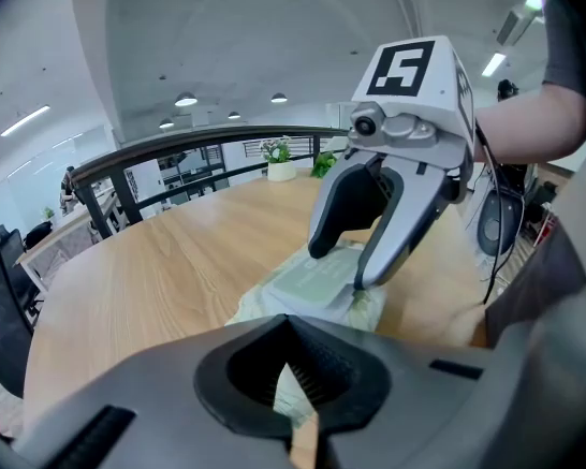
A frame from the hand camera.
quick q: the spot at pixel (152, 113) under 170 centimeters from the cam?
nope
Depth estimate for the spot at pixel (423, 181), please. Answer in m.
0.09 meters
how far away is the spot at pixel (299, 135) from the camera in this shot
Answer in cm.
111 centimeters
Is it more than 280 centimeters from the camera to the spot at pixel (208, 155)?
yep
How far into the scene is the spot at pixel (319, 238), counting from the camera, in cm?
15 centimeters
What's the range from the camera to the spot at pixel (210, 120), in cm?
495 centimeters
